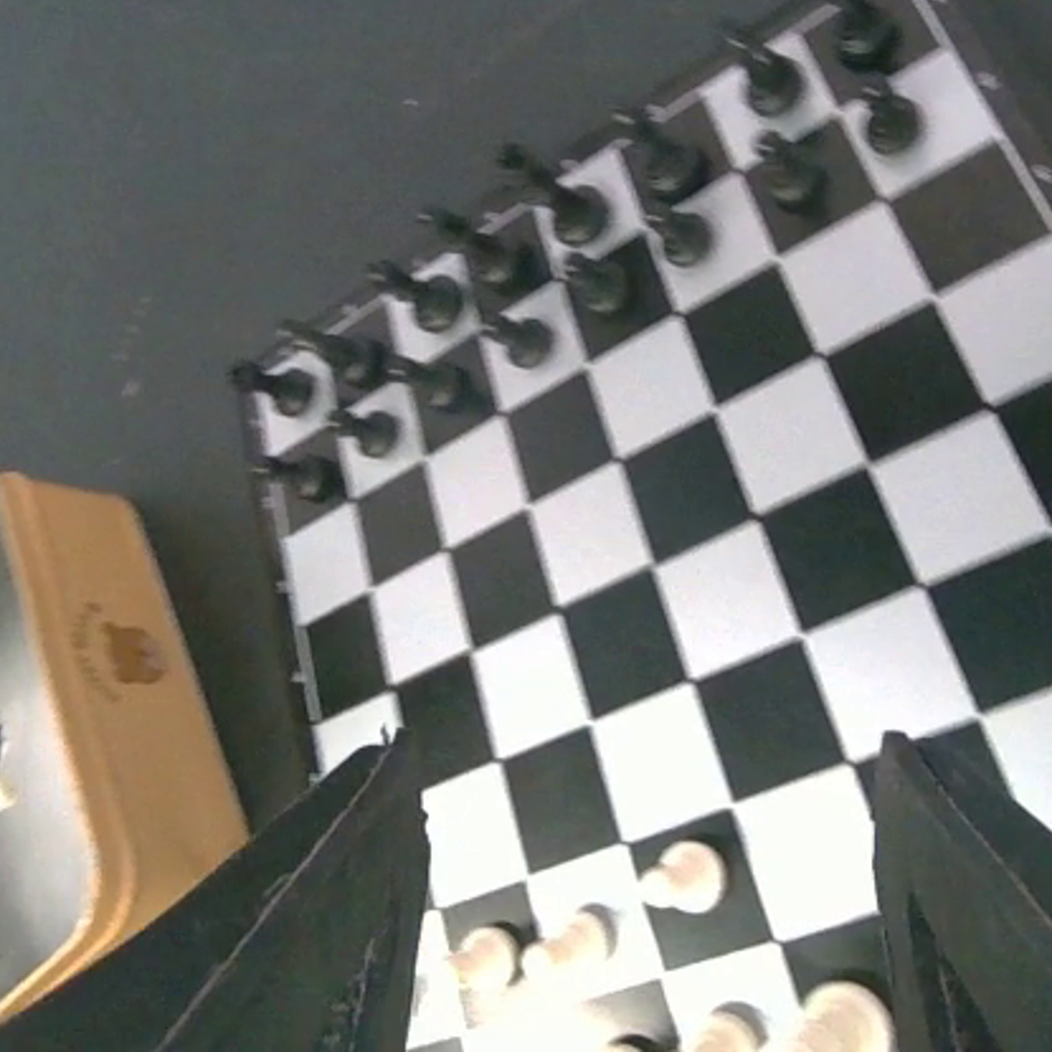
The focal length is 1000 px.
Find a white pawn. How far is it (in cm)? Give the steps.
Location: (690, 875)
Edge pixels: (650, 869), (725, 883)
Apparent size = sqrt((725 - 650)^2 + (883 - 869)^2) = 76 px
True size: about 1.8 cm
Depth = focal length * true size / apparent size = 1000 * 1.8 / 76 = 23.7 cm
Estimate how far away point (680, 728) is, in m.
0.252
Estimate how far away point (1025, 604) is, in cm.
22.1
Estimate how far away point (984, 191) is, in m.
0.248
